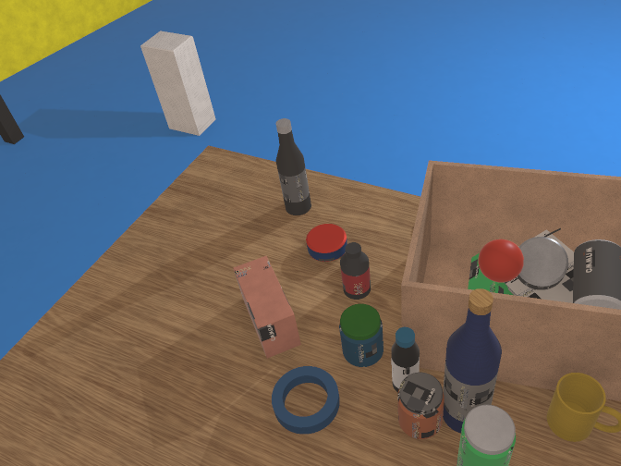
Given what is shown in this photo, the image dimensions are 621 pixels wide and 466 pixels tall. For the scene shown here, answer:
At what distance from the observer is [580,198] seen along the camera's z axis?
1020 mm

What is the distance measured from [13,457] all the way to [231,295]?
457mm

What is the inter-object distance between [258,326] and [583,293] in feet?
1.718

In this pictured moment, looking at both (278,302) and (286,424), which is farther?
(278,302)

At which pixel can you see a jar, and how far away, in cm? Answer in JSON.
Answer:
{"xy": [361, 335], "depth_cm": 96.4}

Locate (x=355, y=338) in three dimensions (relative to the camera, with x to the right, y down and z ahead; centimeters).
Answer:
(7.5, 17.6, 97.2)

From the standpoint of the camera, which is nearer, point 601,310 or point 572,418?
point 601,310

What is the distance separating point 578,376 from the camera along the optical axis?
0.880 metres

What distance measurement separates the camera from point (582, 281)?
0.876m

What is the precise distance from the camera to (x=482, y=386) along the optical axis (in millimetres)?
822

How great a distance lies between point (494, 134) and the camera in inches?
103.97

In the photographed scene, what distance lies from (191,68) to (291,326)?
1.981m

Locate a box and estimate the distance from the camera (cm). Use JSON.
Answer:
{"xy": [267, 306], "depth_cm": 103.4}

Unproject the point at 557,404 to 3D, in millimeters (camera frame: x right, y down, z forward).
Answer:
(371, 257, 863)

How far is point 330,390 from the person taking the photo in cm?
98.1

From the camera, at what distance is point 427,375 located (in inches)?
35.40

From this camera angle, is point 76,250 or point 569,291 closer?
point 569,291

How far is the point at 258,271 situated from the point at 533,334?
49.6 centimetres

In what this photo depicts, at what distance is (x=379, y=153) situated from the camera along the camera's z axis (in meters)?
2.638
